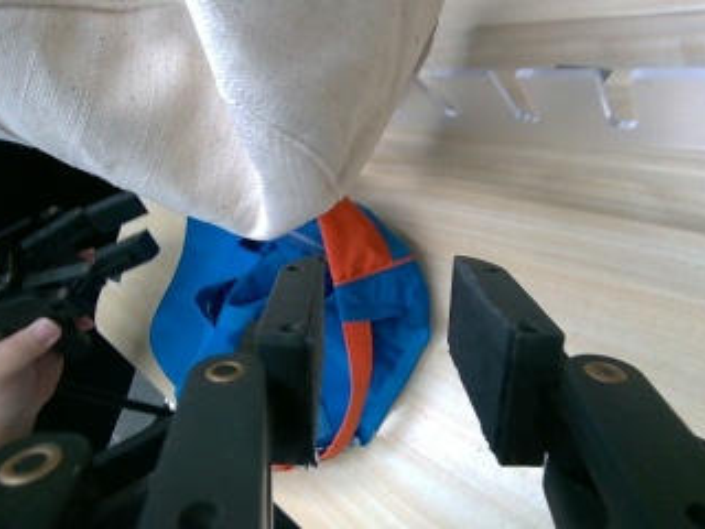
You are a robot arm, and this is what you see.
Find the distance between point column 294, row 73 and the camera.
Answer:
Looks like 0.107 m.
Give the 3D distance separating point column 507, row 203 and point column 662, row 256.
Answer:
0.072 m
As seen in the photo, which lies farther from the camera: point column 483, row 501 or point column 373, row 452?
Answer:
Point column 373, row 452 is further away.
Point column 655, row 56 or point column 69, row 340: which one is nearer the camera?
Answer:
point column 655, row 56
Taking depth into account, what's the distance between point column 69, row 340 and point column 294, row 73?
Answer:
0.349 m or so.
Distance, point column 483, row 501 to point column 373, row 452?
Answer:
Best guess: 0.065 m.
